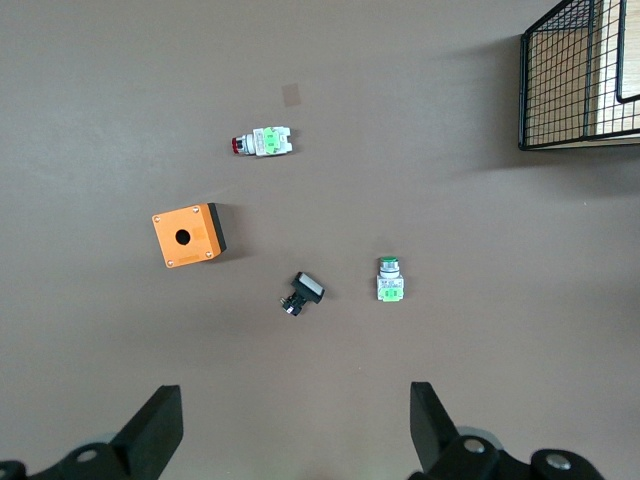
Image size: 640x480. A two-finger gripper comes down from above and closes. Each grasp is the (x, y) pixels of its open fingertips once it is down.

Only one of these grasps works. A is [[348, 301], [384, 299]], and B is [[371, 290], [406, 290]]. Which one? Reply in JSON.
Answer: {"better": "B", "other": "finger_hits_object"}

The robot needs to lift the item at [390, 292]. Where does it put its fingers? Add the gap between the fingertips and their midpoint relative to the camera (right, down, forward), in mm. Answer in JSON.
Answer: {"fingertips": [[370, 277], [407, 276]], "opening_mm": 56, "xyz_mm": [100, 49, 587]}

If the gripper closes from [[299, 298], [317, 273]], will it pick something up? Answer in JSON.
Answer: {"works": true}

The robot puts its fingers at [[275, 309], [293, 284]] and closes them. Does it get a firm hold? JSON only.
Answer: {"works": false, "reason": "finger_hits_object"}

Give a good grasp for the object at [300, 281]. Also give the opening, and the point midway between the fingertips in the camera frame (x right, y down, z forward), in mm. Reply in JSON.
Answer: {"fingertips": [[298, 296], [319, 274]], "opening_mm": 48, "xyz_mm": [-22, 64, 595]}

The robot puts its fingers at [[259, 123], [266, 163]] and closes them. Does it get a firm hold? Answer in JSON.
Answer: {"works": true}

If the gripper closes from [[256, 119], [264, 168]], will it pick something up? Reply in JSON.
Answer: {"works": true}

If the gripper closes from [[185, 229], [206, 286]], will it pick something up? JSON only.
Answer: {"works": false, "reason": "finger_hits_object"}

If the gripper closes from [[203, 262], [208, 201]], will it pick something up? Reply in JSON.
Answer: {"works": true}

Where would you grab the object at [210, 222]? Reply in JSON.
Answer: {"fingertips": [[184, 204], [199, 263]]}

